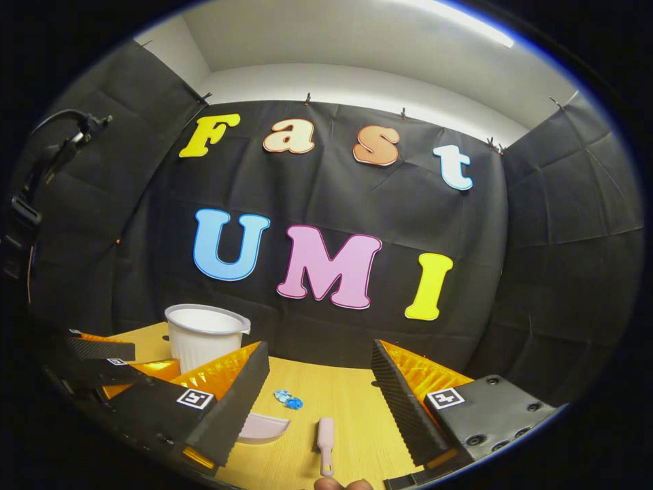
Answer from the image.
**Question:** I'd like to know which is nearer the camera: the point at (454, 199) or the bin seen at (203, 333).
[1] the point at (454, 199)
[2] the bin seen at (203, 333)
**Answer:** [2]

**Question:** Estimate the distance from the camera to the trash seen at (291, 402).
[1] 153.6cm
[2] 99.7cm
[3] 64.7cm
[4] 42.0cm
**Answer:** [4]

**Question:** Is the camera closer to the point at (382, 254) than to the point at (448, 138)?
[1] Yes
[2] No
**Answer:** [1]

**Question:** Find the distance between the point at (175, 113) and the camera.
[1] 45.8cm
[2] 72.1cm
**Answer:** [2]

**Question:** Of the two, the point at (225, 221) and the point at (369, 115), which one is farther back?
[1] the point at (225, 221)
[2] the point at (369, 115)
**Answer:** [2]

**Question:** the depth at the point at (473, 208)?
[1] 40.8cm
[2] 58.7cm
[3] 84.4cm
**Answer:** [3]

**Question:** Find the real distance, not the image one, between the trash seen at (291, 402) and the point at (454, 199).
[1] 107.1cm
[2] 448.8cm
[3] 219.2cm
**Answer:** [1]

